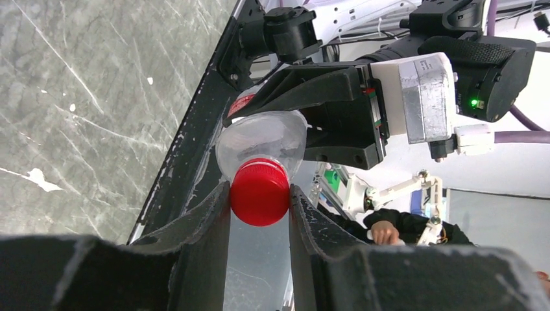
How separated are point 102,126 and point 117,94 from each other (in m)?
0.044

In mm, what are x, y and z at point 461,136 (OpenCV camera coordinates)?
(112, -13, 166)

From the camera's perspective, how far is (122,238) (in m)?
0.363

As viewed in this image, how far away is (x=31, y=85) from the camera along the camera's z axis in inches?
10.86

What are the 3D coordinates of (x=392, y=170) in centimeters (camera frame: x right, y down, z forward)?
(90.7, 9.9, 215.0)

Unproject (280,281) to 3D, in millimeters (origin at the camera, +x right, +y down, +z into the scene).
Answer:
(16, 323, 724)

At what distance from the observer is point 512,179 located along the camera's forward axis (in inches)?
73.76

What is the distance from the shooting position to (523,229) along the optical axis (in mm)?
2097

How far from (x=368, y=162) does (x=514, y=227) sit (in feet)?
8.701

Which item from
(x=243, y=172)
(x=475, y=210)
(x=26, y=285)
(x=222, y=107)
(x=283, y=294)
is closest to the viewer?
(x=26, y=285)

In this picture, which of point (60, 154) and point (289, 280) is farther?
point (289, 280)

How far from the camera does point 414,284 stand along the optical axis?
3.1 cm

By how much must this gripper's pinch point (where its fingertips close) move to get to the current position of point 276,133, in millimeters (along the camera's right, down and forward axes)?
(8, -35, 56)

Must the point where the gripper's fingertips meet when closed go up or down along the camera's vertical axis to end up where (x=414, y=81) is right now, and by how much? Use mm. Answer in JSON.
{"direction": "up", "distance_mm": 59}

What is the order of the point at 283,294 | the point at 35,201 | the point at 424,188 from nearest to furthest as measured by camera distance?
the point at 35,201 < the point at 283,294 < the point at 424,188

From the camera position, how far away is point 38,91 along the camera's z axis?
0.281 metres

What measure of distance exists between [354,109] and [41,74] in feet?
1.016

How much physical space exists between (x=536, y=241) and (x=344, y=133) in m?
2.699

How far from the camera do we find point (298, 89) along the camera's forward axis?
8.48 inches

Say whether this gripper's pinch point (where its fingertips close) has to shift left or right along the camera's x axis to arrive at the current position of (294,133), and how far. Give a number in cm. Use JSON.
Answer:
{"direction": "right", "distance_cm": 2.2}

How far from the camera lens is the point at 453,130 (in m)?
0.160

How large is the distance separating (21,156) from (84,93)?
90mm

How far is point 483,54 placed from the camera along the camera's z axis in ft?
0.699

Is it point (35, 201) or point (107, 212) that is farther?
point (107, 212)

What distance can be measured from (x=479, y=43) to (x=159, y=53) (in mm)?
375

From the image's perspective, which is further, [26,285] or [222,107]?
[222,107]

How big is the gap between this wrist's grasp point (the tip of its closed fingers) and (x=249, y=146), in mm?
50
